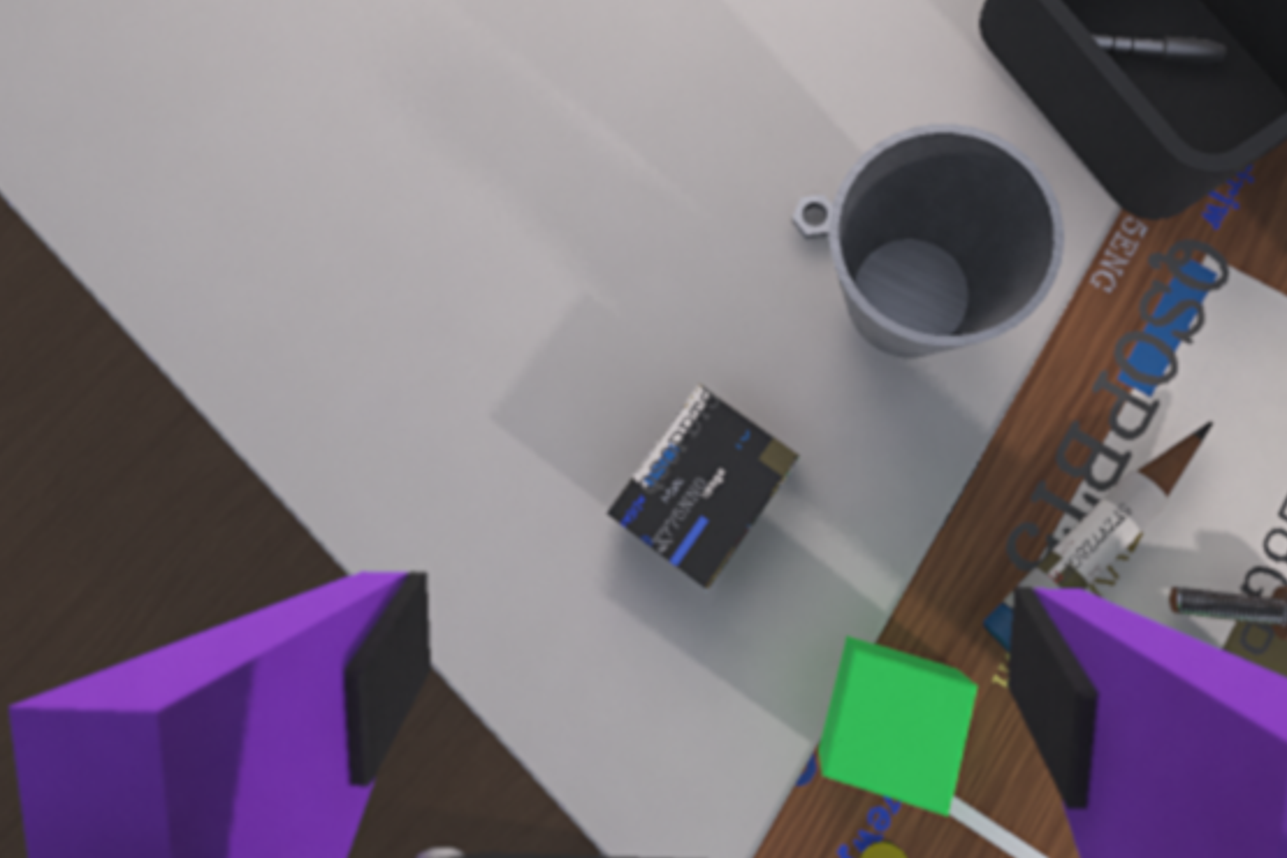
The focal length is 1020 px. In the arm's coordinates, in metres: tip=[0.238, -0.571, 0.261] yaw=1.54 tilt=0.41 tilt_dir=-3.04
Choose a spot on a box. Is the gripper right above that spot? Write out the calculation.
Box: pixel (703, 485)
Going straight down, the gripper lands at: (760, 554)
Error right in the picture: about -0.022 m
Error up in the picture: about 0.025 m
Picture right, in the arm's axes = (cos(yaw), sin(yaw)) = (cos(1.54), sin(1.54)) = (0.031, 1.000)
Picture up, in the arm's axes = (-sin(yaw), cos(yaw)) = (-1.000, 0.031)
Move = error right * picture right + error up * picture up = -0.022 * (0.031, 1.000) + 0.025 * (-1.000, 0.031) = (-0.026, -0.021) m
Goal = tip + move = (0.238, -0.571) + (-0.026, -0.021) = (0.212, -0.592) m
Length of the move = sqrt((-0.026)^2 + (-0.021)^2) = 0.033 m
Lined up (within 0.02 m)? 0.033 >= 0.02, so no
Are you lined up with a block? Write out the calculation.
Block: pixel (896, 724)
Going straight down, the gripper lands at: (760, 554)
Error right in the picture: about 0.047 m
Error up in the picture: about -0.053 m
Picture right, in the arm's axes = (cos(yaw), sin(yaw)) = (cos(1.54), sin(1.54)) = (0.031, 1.000)
Picture up, in the arm's axes = (-sin(yaw), cos(yaw)) = (-1.000, 0.031)
Move = error right * picture right + error up * picture up = 0.047 * (0.031, 1.000) + (-0.053) * (-1.000, 0.031) = (0.054, 0.045) m
Goal = tip + move = (0.238, -0.571) + (0.054, 0.045) = (0.292, -0.526) m
Length of the move = sqrt(0.054^2 + 0.045^2) = 0.070 m
Lined up (within 0.02 m)? 0.070 >= 0.02, so no
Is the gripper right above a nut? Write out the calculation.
Nut: pixel (803, 207)
Going straight down, the gripper lands at: (760, 554)
Error right in the picture: about 0.016 m
Error up in the picture: about 0.140 m
Picture right, in the arm's axes = (cos(yaw), sin(yaw)) = (cos(1.54), sin(1.54)) = (0.031, 1.000)
Picture up, in the arm's axes = (-sin(yaw), cos(yaw)) = (-1.000, 0.031)
Move = error right * picture right + error up * picture up = 0.016 * (0.031, 1.000) + 0.140 * (-1.000, 0.031) = (-0.140, 0.020) m
Goal = tip + move = (0.238, -0.571) + (-0.140, 0.020) = (0.098, -0.551) m
Length of the move = sqrt((-0.140)^2 + 0.020^2) = 0.141 m
Lined up (within 0.02 m)? 0.141 >= 0.02, so no
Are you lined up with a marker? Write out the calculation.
Marker: pixel (1104, 529)
Going straight down, the gripper lands at: (760, 554)
Error right in the picture: about 0.126 m
Error up in the picture: about 0.013 m
Picture right, in the arm's axes = (cos(yaw), sin(yaw)) = (cos(1.54), sin(1.54)) = (0.031, 1.000)
Picture up, in the arm's axes = (-sin(yaw), cos(yaw)) = (-1.000, 0.031)
Move = error right * picture right + error up * picture up = 0.126 * (0.031, 1.000) + 0.013 * (-1.000, 0.031) = (-0.009, 0.126) m
Goal = tip + move = (0.238, -0.571) + (-0.009, 0.126) = (0.229, -0.445) m
Length of the move = sqrt((-0.009)^2 + 0.126^2) = 0.126 m
Lined up (within 0.02 m)? 0.126 >= 0.02, so no
